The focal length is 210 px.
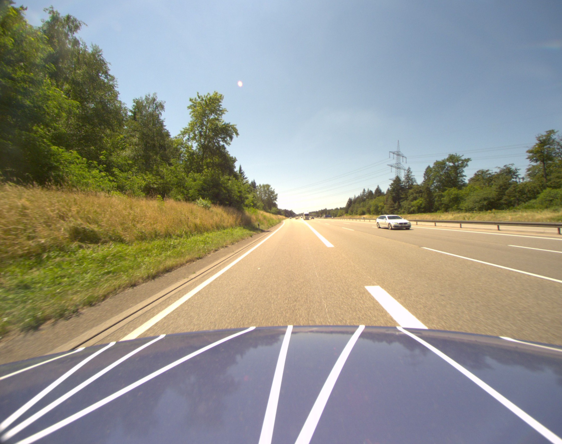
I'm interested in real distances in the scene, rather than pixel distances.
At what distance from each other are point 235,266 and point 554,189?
83812 millimetres

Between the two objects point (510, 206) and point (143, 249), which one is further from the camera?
point (510, 206)

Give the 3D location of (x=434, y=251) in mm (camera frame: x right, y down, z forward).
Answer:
(6697, 1268, 8922)

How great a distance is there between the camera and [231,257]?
912 cm

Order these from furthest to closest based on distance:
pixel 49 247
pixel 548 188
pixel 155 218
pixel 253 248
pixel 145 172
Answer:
pixel 548 188
pixel 145 172
pixel 253 248
pixel 155 218
pixel 49 247

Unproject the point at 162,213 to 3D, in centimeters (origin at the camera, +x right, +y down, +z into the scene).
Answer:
(-608, -44, 1125)

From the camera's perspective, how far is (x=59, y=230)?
611 cm

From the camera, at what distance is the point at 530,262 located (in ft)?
21.3

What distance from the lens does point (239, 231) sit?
18.2 m

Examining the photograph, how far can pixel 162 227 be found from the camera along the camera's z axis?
32.3 ft

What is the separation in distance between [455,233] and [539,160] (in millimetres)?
77645

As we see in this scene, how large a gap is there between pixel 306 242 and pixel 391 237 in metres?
6.32

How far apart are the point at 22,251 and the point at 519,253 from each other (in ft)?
49.8

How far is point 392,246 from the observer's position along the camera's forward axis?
35.3 ft

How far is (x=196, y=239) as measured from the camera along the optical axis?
1110 centimetres

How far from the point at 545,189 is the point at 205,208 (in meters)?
87.8

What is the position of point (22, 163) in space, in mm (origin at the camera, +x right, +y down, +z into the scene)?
(-9518, -2162, 8243)

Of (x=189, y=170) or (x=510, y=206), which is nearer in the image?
(x=189, y=170)

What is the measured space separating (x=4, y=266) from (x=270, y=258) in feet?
21.5

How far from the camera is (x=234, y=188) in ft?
102

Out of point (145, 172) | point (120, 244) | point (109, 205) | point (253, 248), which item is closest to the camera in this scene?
point (120, 244)

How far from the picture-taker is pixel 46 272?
190 inches

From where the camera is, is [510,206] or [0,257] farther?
[510,206]
